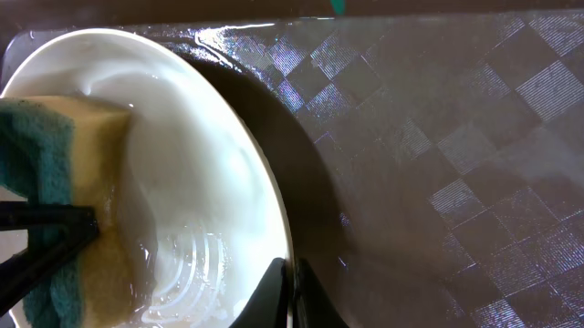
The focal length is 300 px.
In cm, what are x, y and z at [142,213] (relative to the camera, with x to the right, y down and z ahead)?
(-7.0, 2.4, 14.1)

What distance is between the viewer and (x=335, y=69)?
10.2cm

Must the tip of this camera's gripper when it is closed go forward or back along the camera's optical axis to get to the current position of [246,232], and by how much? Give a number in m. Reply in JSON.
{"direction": "forward", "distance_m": 0.024}

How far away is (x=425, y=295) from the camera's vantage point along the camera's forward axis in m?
0.099

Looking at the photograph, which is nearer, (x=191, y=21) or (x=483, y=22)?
(x=483, y=22)

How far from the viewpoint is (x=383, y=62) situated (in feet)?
0.314

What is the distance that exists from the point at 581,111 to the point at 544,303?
0.056m

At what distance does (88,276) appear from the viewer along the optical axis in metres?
0.137

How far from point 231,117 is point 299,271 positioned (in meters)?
0.060

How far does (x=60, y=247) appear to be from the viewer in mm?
128

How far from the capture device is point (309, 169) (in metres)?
0.109

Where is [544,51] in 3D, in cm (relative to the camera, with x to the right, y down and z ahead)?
(6.9, -3.0, 8.0)

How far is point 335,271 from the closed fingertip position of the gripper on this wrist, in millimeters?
23

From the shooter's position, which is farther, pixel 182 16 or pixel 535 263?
pixel 182 16

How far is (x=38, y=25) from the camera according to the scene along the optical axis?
0.156 metres

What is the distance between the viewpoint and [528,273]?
3.42 inches

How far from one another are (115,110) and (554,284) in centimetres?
17.6

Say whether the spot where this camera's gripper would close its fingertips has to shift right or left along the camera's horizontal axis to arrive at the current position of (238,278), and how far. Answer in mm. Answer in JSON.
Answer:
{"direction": "left", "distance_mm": 21}

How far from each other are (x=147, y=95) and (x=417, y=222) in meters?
0.120

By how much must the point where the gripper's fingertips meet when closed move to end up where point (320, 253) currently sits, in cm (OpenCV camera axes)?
(1.2, -0.1, 1.6)

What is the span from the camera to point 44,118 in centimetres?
12.8

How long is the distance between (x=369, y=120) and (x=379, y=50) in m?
0.023

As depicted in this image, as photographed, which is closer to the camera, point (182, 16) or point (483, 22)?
point (483, 22)

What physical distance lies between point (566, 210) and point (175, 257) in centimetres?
14.5

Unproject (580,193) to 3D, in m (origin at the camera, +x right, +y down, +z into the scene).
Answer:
(0.080, 0.008, 0.080)
